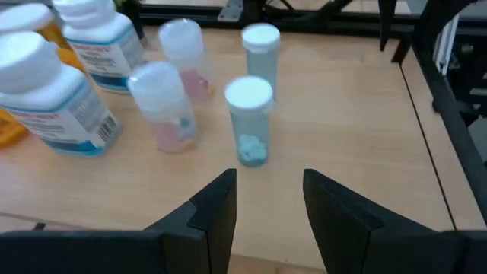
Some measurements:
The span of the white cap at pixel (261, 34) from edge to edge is 1.0 in.
